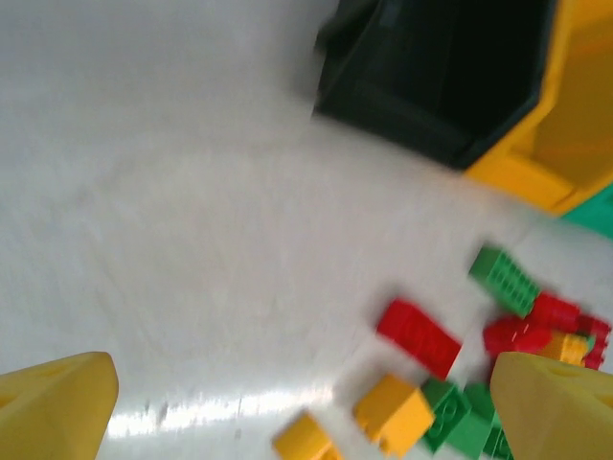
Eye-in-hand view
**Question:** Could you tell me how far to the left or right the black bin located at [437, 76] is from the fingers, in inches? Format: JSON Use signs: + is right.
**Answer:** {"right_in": 4.1}

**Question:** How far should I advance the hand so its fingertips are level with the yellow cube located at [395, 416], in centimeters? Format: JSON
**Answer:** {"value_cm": 10.1}

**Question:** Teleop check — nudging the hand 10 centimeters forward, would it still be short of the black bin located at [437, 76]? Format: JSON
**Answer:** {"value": true}

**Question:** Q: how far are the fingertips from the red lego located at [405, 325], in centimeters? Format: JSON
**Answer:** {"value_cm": 18.6}

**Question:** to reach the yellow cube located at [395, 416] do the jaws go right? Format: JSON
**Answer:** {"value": true}

